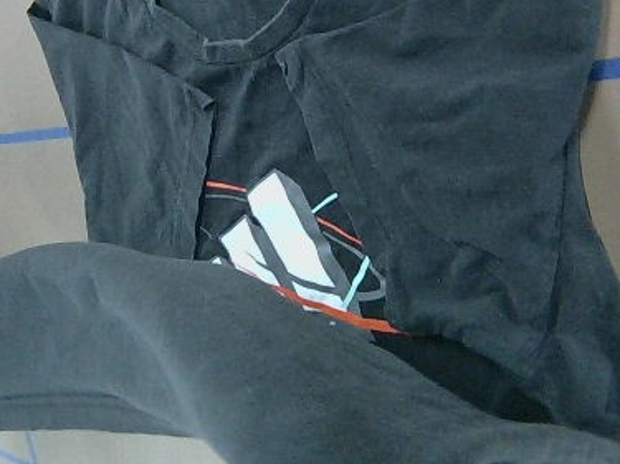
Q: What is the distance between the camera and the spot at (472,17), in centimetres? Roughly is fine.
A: 38 centimetres, roughly.
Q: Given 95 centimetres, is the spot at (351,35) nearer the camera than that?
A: yes
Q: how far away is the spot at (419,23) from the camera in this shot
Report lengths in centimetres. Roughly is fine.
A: The spot at (419,23) sits about 39 centimetres away.
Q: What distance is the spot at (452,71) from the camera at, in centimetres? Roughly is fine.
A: Depth: 39 centimetres.
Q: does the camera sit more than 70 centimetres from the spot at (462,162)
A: no
